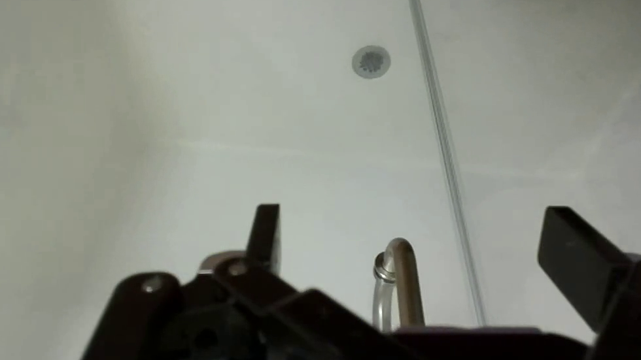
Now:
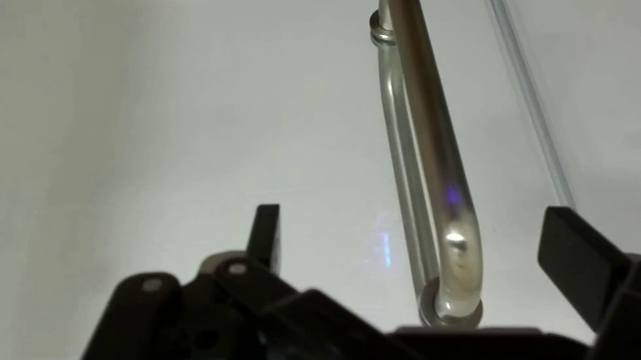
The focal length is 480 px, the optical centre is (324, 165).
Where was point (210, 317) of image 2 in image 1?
on the gripper
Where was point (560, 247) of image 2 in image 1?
on the gripper
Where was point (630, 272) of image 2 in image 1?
on the gripper
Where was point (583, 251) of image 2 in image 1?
on the gripper
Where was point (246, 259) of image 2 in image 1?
on the gripper
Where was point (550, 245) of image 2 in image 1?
on the gripper
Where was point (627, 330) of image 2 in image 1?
on the gripper
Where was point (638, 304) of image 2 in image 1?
on the gripper
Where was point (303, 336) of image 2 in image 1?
on the gripper
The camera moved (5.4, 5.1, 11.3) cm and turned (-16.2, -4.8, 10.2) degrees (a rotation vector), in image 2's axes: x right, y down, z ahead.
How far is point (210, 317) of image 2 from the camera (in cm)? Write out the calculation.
In image 1: it moves with the camera, so can't triangulate
Estimated depth ~ 11.2 cm
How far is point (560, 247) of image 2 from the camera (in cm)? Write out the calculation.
In image 1: it moves with the camera, so can't triangulate
Estimated depth ~ 14.9 cm
